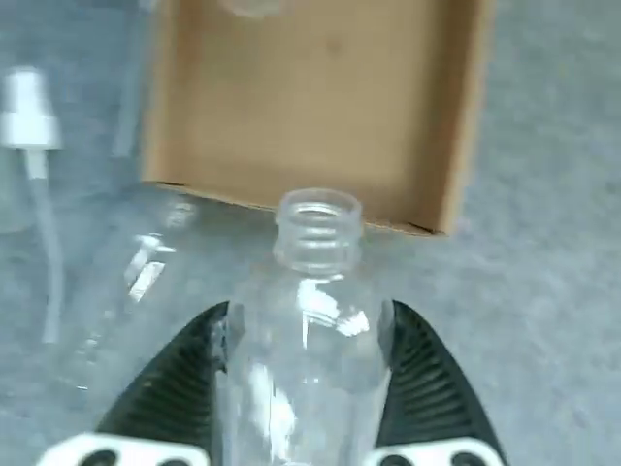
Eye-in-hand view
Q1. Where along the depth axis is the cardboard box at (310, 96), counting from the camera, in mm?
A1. 247mm.

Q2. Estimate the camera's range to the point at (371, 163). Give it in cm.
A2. 25.1cm.

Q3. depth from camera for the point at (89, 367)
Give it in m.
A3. 0.259m.

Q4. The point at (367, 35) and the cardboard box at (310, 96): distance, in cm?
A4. 4.6cm.

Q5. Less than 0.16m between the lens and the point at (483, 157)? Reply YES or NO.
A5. NO.

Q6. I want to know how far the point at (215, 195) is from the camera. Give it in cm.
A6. 22.2cm.

